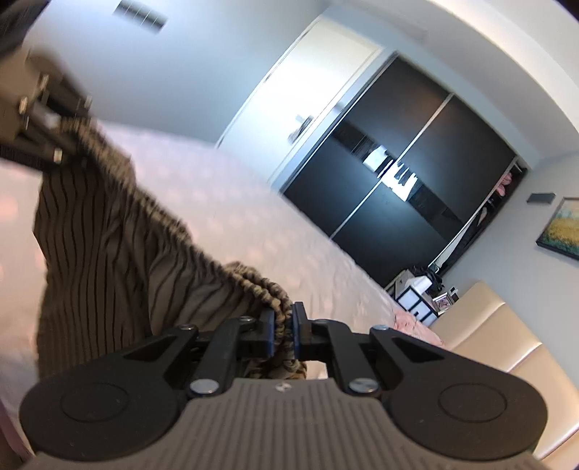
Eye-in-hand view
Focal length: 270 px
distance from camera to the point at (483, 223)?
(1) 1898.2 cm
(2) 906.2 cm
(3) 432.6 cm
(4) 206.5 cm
(4)
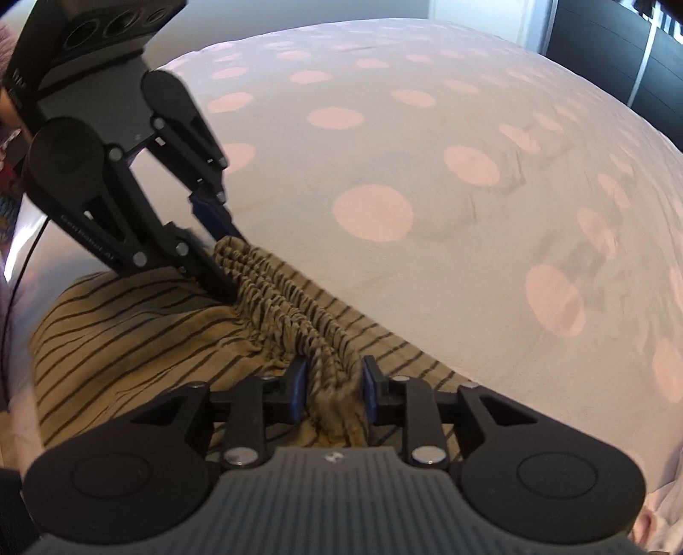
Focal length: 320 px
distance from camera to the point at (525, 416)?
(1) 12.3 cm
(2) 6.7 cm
(2)
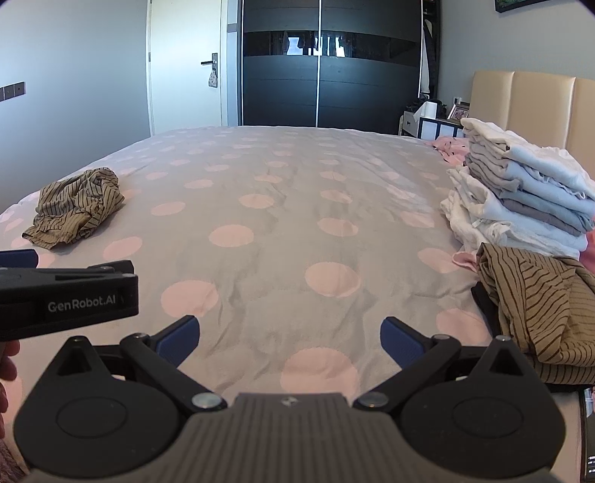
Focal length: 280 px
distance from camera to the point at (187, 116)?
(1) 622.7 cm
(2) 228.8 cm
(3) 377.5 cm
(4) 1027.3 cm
(2)
